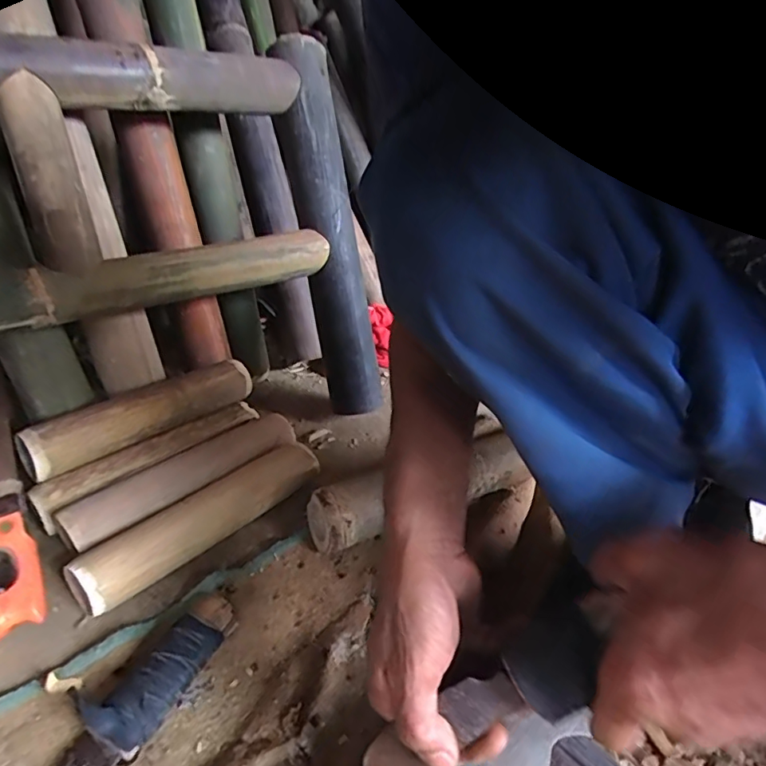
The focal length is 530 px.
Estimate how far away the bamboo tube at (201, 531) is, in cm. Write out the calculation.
Edge pixels: (72, 596), (318, 461)
Physical size ≈ 29.7 cm
Size in pixels = √((318 - 72)² + (596 - 461)²) = 281 px
Distance = focal length × physical size / size in pixels = 530 × 29.7 / 281 = 56.0 cm
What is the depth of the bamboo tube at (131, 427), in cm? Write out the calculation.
Edge pixels: (22, 461), (248, 372)
Physical size ≈ 29.0 cm
Size in pixels = √((248 - 22)² + (461 - 372)²) = 243 px
Distance = focal length × physical size / size in pixels = 530 × 29.0 / 243 = 63.3 cm
